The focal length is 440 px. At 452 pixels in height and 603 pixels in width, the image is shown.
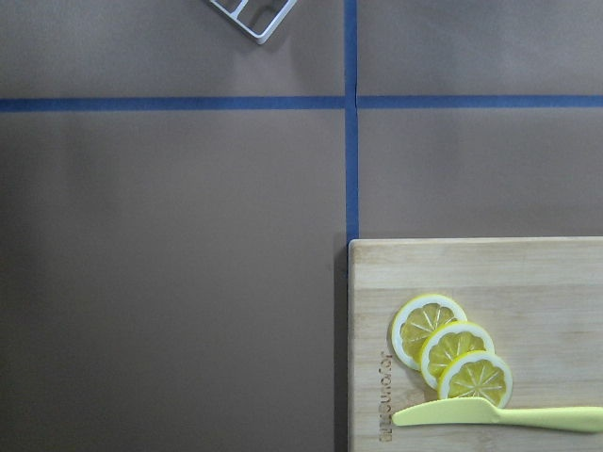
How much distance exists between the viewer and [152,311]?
33.4 centimetres

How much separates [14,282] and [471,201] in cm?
35.4

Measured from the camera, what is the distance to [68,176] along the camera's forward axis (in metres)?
0.33

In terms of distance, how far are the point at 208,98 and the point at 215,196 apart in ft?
0.24

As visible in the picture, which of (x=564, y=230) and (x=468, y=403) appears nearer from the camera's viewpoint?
(x=468, y=403)

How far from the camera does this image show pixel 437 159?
0.34 m

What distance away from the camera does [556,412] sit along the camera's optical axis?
0.33 meters

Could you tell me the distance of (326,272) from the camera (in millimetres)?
339

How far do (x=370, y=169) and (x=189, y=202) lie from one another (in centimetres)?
14.0

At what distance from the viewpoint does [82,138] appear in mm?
326

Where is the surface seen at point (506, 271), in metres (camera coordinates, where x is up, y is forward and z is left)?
(-0.033, 0.332, -0.155)

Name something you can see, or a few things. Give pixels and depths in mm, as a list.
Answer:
- yellow knife (499, 414): 328 mm

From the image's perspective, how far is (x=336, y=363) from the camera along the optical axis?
34.2 cm

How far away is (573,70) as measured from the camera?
0.34 m

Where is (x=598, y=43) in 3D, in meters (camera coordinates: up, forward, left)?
(0.146, 0.342, -0.234)

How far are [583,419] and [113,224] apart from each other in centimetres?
38.7
